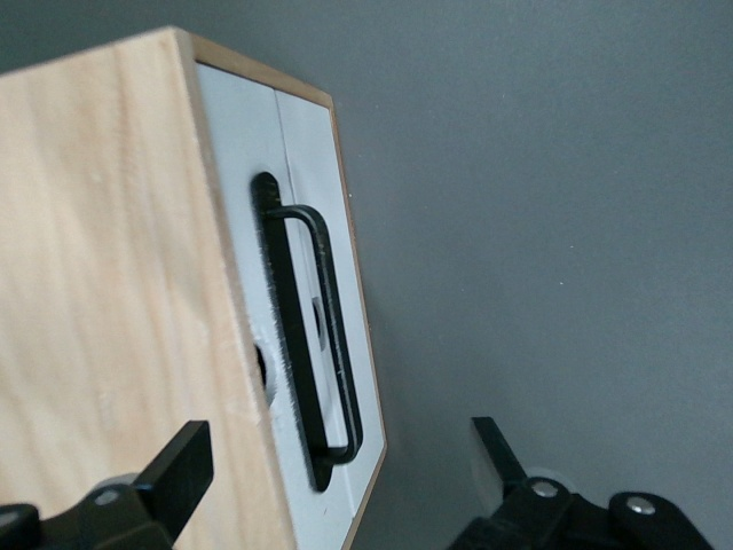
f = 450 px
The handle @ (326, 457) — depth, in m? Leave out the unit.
0.286
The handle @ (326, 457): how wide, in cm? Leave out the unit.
3.6
